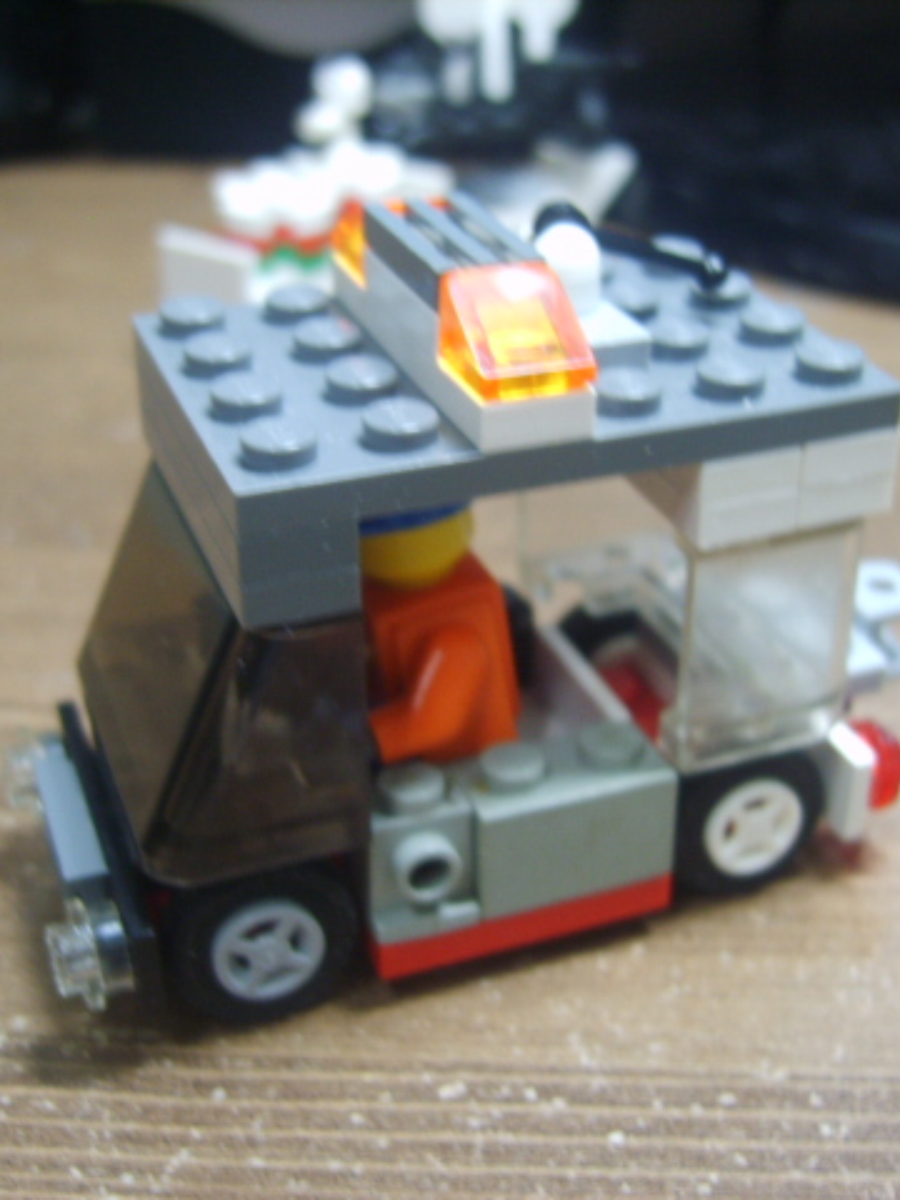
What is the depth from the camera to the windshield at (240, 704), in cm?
12.0
